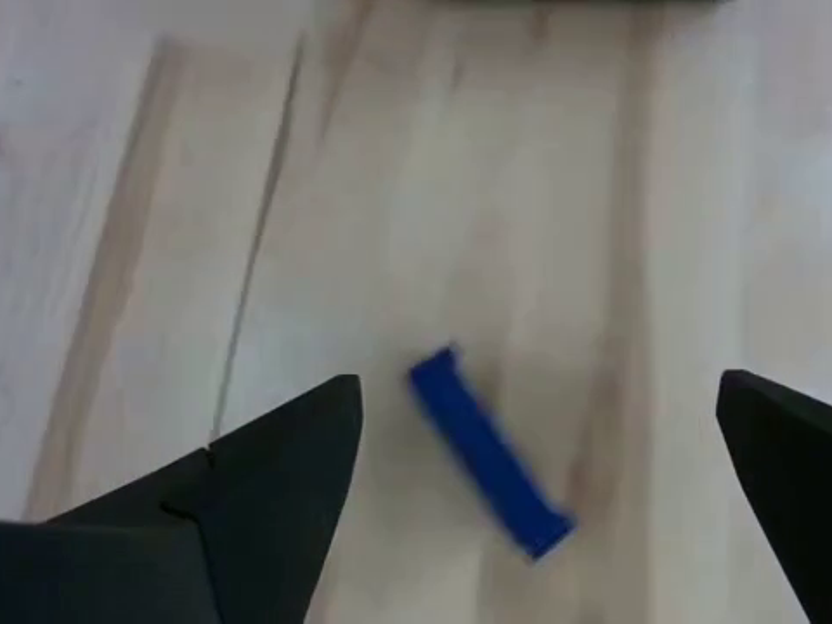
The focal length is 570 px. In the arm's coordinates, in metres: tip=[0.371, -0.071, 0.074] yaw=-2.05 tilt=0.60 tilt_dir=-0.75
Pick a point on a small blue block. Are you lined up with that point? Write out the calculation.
Small blue block: at (489, 455)
Where the gripper would land, going straight down: (495, 419)
Offset right in the image ≈ -0.003 m
Offset up in the image ≈ -0.010 m
Image right, in the arm's axes = (cos(yaw), sin(yaw)) = (cos(-2.05), sin(-2.05)) = (-0.461, -0.887)
Image up, in the arm's axes = (-sin(yaw), cos(yaw)) = (0.887, -0.461)
Move = offset right × image right + offset up × image up = -0.003 × (-0.461, -0.887) + (-0.010) × (0.887, -0.461) = (-0.007, 0.007) m
Goal = tip + move = (0.371, -0.071) + (-0.007, 0.007) = (0.364, -0.064) m
Distance to move = √((-0.007)² + 0.007²) = 0.010 m
Lined up (within 0.02 m)? 0.010 < 0.02, so yes
